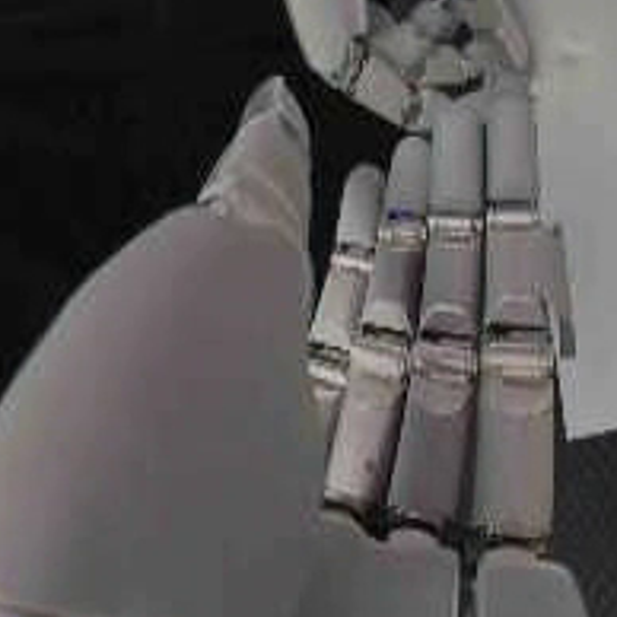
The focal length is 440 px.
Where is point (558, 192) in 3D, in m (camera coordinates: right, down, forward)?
(0.142, -0.048, 0.221)

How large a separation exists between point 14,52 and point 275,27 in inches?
21.57

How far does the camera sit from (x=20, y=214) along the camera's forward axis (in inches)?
24.01

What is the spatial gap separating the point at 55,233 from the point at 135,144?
18.2cm

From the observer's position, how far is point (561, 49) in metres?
0.198

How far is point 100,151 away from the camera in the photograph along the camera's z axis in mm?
654

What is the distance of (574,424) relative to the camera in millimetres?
214

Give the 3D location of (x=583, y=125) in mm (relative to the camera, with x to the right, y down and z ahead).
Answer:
(145, -70, 194)

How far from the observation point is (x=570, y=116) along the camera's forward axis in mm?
201

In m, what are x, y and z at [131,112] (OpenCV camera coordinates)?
(-0.305, -0.275, 0.678)

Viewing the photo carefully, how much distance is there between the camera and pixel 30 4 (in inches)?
28.09

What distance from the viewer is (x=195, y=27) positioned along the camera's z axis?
29.11 inches

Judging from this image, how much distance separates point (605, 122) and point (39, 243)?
28.38 inches

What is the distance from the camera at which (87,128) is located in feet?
2.171

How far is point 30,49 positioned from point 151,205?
16.92 inches

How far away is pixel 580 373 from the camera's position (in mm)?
211

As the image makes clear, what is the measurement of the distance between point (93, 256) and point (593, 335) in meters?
0.634
